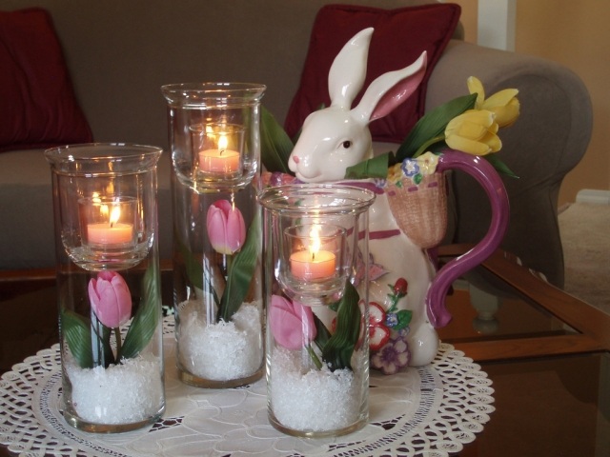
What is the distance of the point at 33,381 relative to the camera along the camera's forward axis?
0.82 m

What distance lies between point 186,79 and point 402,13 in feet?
2.08

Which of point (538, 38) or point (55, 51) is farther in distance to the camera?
point (538, 38)

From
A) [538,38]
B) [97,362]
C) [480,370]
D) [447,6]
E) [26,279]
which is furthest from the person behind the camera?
[538,38]

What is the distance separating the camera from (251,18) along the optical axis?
2.45 meters

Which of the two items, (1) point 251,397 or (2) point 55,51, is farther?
(2) point 55,51

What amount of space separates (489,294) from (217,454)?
544 mm

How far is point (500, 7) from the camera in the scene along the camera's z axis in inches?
105

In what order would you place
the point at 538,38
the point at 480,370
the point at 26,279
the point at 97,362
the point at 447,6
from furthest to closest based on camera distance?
1. the point at 538,38
2. the point at 447,6
3. the point at 26,279
4. the point at 480,370
5. the point at 97,362

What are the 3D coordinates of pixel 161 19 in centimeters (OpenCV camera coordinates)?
(-41, -60, 243)

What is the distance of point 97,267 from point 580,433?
425 mm

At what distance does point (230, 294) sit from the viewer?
0.77 metres

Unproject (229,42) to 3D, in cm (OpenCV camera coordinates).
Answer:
(-22, -54, 243)

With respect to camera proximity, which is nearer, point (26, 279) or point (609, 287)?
point (26, 279)

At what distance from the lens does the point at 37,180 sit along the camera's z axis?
73.7 inches

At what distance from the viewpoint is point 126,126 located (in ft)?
7.87

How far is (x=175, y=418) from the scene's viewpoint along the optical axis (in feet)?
2.36

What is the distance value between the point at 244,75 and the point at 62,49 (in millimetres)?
525

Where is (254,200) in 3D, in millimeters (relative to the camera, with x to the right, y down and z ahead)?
(-46, -26, 776)

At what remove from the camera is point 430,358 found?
32.8 inches

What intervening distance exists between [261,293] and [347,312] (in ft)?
0.47

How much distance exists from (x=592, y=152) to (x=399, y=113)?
5.28 ft

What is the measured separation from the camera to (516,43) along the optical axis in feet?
11.3
